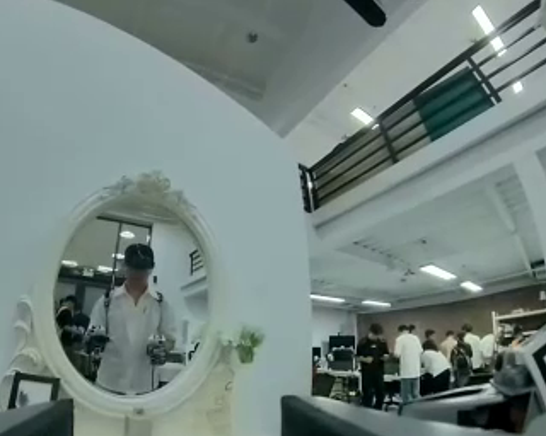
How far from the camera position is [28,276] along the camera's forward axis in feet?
1.480

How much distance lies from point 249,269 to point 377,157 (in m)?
3.281

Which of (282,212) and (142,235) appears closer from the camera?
(142,235)

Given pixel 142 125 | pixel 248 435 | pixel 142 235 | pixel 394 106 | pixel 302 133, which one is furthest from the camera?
pixel 302 133

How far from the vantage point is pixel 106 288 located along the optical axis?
0.597 meters

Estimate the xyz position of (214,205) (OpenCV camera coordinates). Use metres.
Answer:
(-0.206, -0.049, 0.917)

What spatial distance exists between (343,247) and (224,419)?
396.8 cm

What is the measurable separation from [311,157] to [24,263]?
19.725 ft

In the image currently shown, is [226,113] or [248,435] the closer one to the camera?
[248,435]

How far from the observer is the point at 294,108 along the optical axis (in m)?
5.344

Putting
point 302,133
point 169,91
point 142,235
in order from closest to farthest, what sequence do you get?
point 142,235, point 169,91, point 302,133

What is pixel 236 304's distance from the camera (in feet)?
2.616

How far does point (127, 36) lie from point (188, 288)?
1326 millimetres

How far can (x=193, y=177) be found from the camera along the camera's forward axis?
36.01 inches

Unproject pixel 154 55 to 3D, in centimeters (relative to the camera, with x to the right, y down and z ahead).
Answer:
(-52.4, -85.0, 113.5)

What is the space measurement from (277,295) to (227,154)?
60.9 centimetres

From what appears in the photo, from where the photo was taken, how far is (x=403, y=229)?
4080mm

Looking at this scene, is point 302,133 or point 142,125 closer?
point 142,125

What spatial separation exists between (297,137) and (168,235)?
217.21 inches

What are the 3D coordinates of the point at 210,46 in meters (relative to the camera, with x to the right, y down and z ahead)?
(-0.966, -3.338, 4.601)

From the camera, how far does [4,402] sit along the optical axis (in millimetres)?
266

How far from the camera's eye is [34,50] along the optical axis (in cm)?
75.1

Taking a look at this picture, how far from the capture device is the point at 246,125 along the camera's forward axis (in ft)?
4.185
